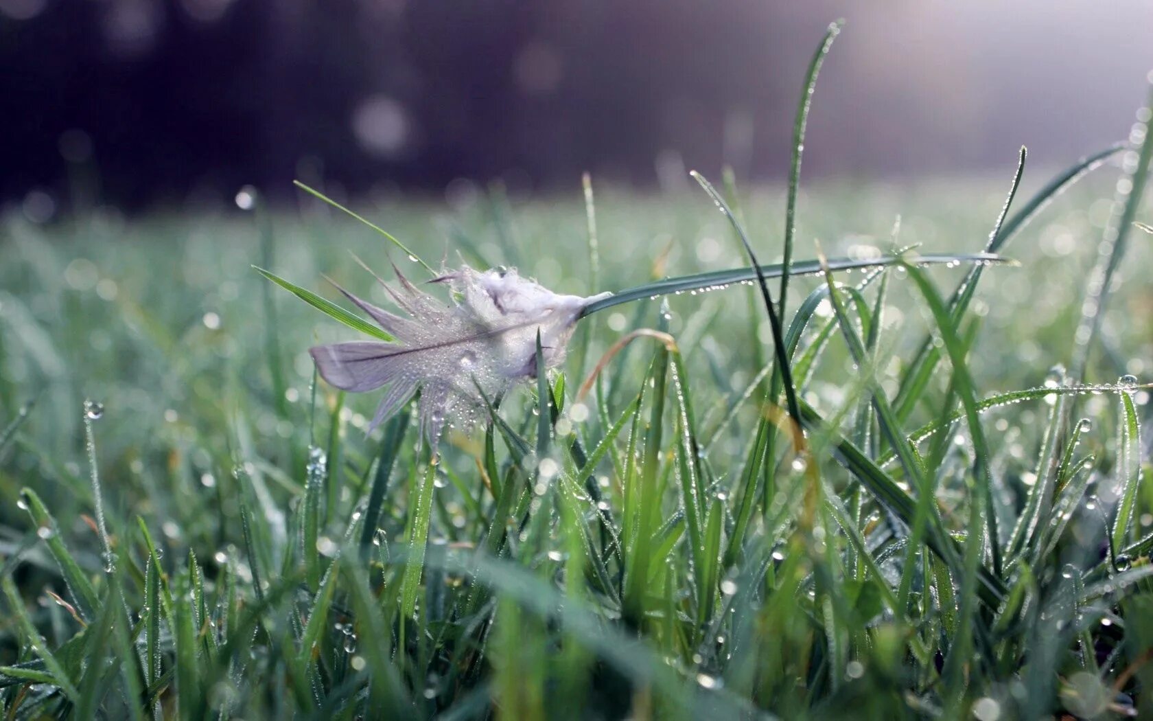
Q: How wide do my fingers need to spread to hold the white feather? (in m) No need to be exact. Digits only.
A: 0.02
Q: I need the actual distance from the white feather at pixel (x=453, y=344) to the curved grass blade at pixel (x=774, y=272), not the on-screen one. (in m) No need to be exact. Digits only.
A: 0.05
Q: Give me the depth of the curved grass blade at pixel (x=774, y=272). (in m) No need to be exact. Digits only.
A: 0.20
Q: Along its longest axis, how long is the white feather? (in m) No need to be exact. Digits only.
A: 0.05
